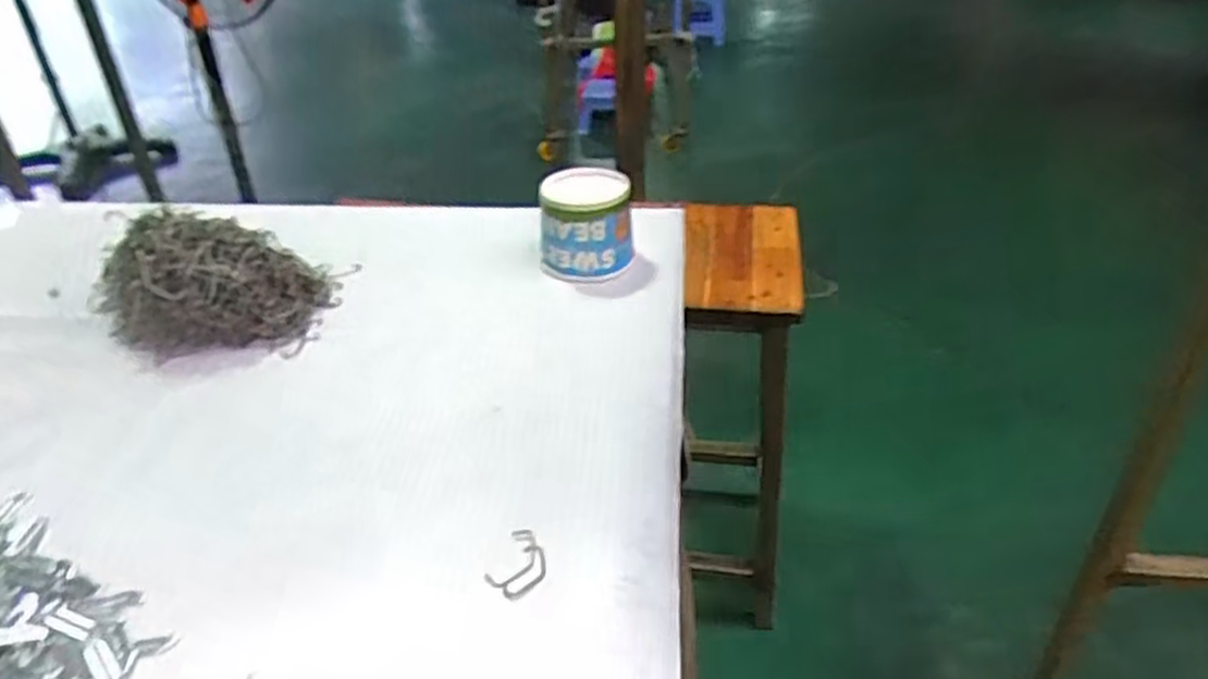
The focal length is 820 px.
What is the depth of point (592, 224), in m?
0.711
